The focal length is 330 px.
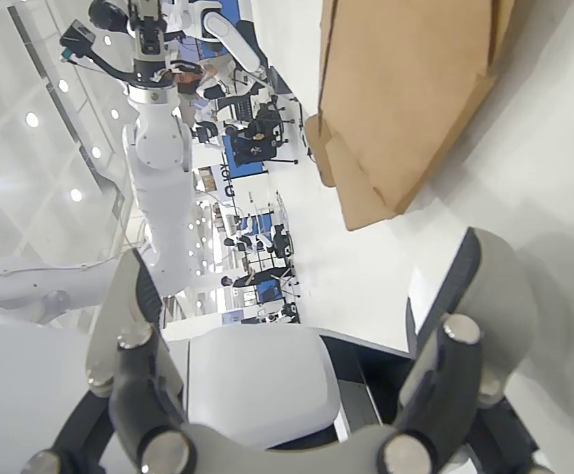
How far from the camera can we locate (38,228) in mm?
4905

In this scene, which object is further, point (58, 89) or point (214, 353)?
point (58, 89)

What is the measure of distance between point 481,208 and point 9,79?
6159mm

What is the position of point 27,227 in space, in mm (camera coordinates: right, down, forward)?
(-3867, -138, 4711)

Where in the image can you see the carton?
[408, 41]

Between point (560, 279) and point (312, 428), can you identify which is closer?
point (560, 279)

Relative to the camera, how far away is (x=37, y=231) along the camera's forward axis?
16.008 ft

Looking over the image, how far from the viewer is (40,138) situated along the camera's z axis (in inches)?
194.85

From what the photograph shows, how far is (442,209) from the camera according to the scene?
0.528 feet

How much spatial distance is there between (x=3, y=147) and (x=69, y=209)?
1.56m

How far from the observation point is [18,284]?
536 millimetres

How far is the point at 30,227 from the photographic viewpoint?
4.76 meters

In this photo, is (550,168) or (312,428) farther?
(312,428)

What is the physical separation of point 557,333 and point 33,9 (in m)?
6.80

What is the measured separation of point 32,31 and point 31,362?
6.36 metres

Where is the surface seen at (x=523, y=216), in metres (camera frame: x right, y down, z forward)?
(0.085, -0.007, 0.117)

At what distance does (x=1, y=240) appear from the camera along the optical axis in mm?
4214

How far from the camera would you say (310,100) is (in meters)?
0.37
